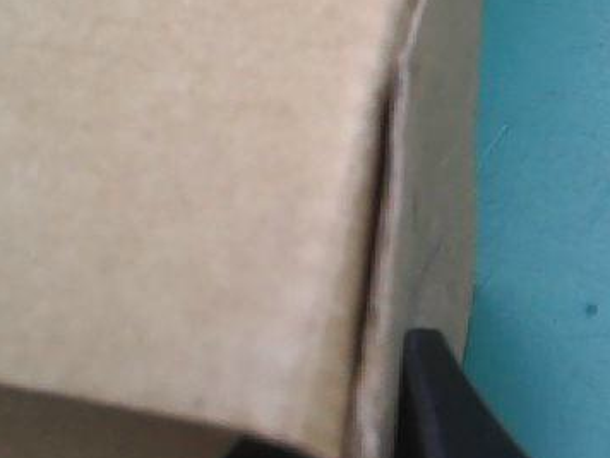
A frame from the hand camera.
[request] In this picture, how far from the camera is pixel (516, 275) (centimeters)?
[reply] Maybe 25.6 centimeters.
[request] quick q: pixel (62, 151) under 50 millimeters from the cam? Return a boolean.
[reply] False
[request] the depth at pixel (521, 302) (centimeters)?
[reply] Approximately 25.3 centimeters.
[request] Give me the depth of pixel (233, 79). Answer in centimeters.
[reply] It's 8.8 centimeters away.
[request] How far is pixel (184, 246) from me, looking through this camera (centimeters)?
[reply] About 8.1 centimeters.
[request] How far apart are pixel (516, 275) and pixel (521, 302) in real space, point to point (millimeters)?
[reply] About 9 millimeters apart.
